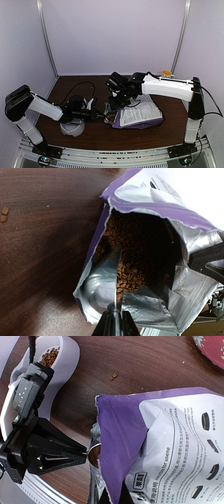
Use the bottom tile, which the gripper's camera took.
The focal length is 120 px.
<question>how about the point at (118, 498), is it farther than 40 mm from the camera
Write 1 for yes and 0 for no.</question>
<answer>1</answer>
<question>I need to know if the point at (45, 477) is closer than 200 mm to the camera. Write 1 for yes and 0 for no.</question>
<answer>0</answer>
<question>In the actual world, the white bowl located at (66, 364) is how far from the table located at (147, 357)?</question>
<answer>roughly 168 mm</answer>
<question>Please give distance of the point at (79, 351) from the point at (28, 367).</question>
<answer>roughly 195 mm</answer>
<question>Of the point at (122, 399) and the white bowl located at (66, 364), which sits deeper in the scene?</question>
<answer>the white bowl located at (66, 364)</answer>
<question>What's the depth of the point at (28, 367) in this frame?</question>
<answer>roughly 82 mm</answer>
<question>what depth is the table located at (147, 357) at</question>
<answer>roughly 215 mm</answer>
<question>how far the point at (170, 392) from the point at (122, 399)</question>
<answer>roughly 52 mm</answer>
